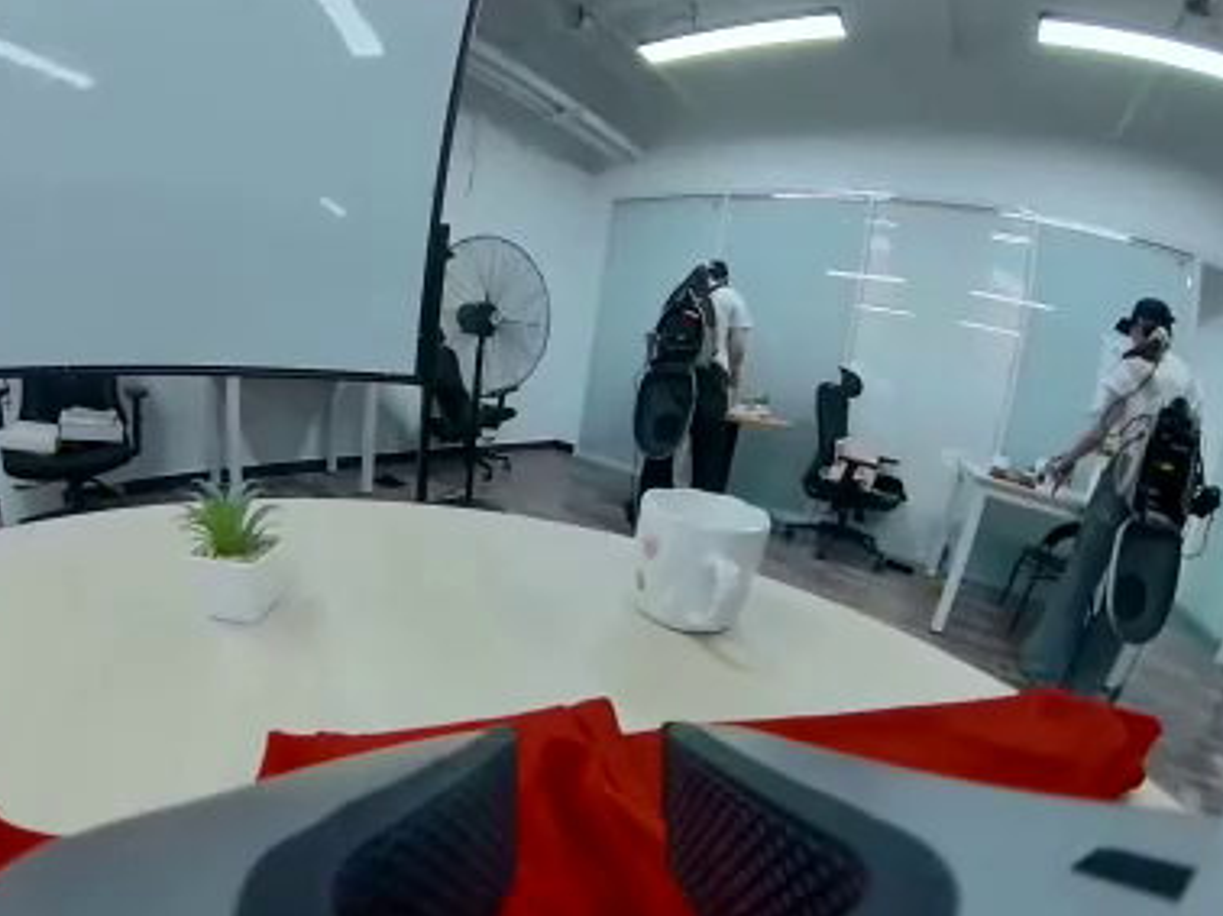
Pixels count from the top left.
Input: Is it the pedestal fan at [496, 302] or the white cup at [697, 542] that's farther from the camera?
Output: Looks like the pedestal fan.
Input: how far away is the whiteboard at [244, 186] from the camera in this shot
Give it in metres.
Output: Roughly 0.689 m.
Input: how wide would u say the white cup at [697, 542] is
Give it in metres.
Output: Maybe 0.084 m.
